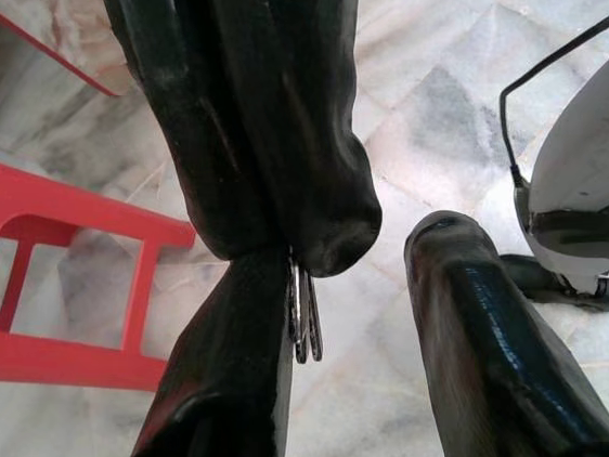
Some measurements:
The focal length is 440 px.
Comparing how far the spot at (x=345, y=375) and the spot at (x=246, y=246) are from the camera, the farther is the spot at (x=345, y=375).
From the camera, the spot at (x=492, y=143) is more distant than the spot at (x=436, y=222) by 656 millimetres.
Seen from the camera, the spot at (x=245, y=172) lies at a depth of 70 millimetres.
